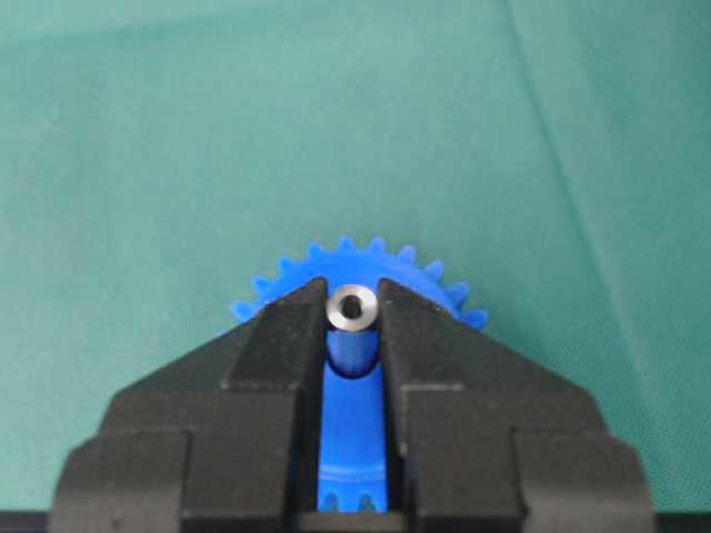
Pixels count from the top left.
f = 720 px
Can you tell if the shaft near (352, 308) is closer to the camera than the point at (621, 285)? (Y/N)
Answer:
Y
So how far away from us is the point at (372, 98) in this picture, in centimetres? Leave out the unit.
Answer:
26.8
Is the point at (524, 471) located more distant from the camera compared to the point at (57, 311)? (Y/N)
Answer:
N
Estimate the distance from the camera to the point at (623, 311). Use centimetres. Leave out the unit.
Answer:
23.2
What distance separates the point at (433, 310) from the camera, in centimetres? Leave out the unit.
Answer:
12.9
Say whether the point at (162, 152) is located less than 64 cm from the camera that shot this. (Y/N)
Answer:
Y
